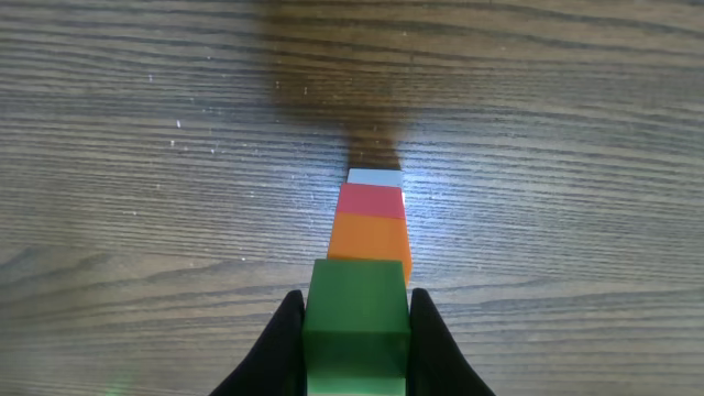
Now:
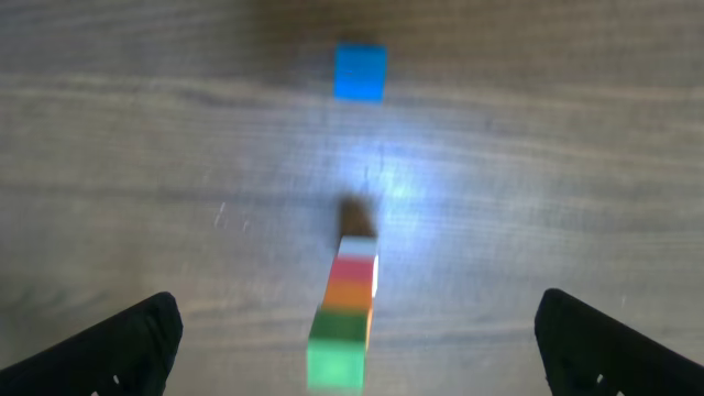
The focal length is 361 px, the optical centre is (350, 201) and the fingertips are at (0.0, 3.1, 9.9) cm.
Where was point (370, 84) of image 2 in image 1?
out of view
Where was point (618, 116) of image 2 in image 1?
out of view
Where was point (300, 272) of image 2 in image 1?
[292, 219]
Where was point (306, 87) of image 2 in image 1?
out of view
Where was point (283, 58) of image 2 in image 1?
out of view
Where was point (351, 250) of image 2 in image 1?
[366, 179]
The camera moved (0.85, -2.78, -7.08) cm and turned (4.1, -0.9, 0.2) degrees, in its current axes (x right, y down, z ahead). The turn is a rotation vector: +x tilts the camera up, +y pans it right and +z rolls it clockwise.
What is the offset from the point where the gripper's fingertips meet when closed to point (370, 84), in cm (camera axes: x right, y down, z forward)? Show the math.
Same point in image 1: out of view, so can't triangulate
Depth by eye ≈ 19.1 cm
Right of the camera = (x − centre x) × depth / focal length = (370 − 350) × 19.1 / 361 = 1.1 cm
Down from the camera = (y − centre y) × depth / focal length = (84 − 201) × 19.1 / 361 = -6.2 cm
Offset = (right, down, depth) − fingertips = (1.1, -6.2, 19.1) − (0.0, 3.1, 9.9) = (1.1, -9.3, 9.2) cm
Between the fingers? no
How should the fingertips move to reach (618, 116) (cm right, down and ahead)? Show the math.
Same point in image 1: out of view, so can't triangulate
Depth by eye ≈ 21.3 cm
Right of the camera ≈ 16.0 cm
Down from the camera ≈ -5.1 cm
Offset = (right, down, depth) − fingertips = (16.0, -5.1, 21.3) − (0.0, 3.1, 9.9) = (16.0, -8.2, 11.4) cm
Between the fingers? no
